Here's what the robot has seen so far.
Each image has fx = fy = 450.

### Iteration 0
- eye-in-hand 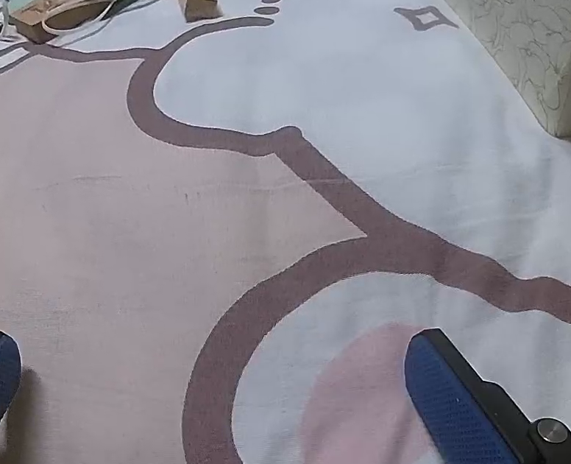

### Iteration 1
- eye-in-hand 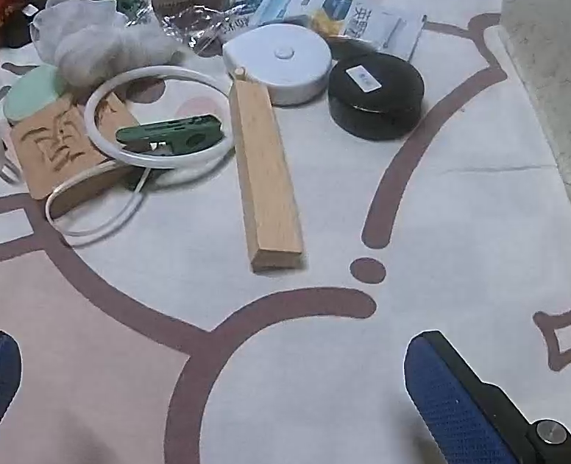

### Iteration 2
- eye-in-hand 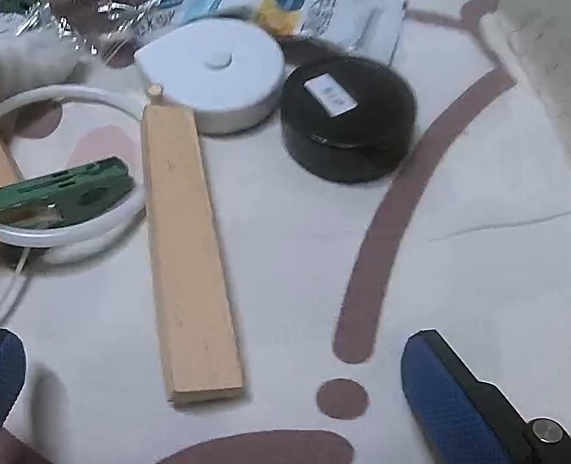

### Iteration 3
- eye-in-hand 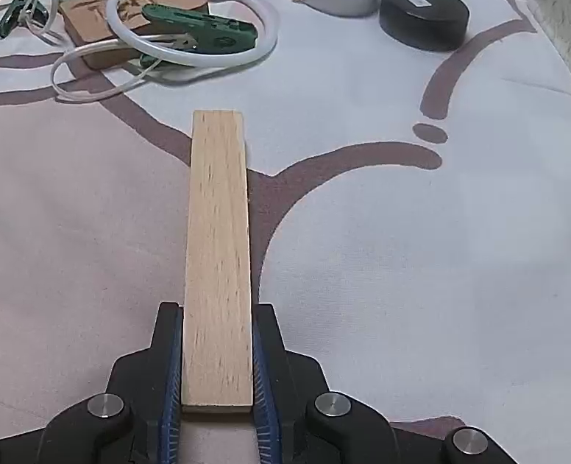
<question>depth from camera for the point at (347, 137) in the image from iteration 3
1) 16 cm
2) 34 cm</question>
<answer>1)</answer>
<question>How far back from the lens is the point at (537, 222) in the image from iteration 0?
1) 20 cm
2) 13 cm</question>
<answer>2)</answer>
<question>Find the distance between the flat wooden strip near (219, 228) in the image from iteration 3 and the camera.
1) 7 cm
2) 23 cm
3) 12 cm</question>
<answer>3)</answer>
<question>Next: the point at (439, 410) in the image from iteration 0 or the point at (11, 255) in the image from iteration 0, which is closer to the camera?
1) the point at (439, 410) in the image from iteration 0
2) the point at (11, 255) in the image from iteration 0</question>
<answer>1)</answer>
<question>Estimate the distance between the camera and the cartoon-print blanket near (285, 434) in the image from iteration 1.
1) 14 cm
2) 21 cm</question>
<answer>1)</answer>
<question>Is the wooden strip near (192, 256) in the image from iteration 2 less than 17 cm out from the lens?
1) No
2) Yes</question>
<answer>2)</answer>
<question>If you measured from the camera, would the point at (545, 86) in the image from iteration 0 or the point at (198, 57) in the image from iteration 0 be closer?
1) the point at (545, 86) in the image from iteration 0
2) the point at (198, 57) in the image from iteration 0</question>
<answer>1)</answer>
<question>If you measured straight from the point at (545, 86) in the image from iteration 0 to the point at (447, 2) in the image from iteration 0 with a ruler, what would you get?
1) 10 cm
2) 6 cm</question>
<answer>1)</answer>
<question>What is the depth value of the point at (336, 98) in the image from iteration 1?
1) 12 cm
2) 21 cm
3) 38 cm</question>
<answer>2)</answer>
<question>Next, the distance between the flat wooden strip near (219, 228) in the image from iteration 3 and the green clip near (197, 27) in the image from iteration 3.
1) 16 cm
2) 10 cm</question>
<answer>2)</answer>
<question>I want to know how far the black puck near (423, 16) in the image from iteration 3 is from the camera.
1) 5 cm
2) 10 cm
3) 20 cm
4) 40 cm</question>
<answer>3)</answer>
